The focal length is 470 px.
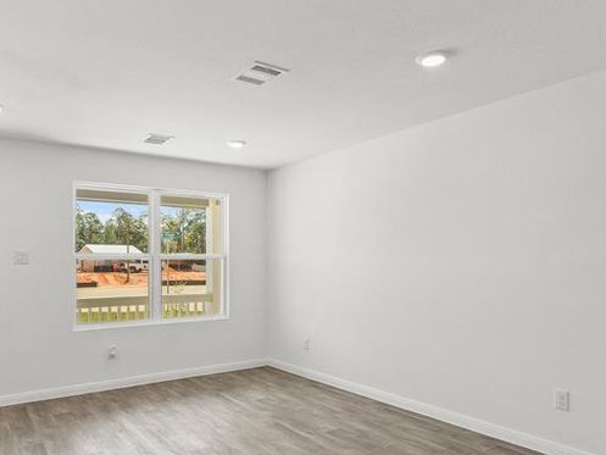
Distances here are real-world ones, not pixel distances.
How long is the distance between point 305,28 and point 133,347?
3.76 meters

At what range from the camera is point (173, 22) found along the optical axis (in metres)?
2.42

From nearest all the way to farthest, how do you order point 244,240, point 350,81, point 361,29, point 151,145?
point 361,29 → point 350,81 → point 151,145 → point 244,240

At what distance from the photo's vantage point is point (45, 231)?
4.44 metres

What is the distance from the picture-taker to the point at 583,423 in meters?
3.20

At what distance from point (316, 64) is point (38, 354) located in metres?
3.67

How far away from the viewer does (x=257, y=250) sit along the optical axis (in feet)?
19.8

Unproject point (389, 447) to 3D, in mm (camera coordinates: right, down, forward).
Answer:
(613, 1595, 3375)

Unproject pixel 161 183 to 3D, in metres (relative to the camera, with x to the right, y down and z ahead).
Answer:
(-1.62, -0.48, 5.28)

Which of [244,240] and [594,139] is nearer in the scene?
[594,139]

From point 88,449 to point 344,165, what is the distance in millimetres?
3552

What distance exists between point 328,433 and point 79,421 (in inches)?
81.6

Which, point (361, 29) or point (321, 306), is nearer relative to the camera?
point (361, 29)

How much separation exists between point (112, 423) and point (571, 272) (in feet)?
11.9

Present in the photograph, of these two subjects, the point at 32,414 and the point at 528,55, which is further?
the point at 32,414

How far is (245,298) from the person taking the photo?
5.85m

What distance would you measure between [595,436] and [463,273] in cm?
139

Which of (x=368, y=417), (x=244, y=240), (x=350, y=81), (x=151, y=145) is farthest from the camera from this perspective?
(x=244, y=240)

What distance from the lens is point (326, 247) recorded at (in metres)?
5.27

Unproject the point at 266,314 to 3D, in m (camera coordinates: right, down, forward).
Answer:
(-0.50, 1.14, 6.04)

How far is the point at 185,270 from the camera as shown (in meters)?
5.68

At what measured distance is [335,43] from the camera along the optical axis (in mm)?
2723

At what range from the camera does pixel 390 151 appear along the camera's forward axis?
15.2 feet
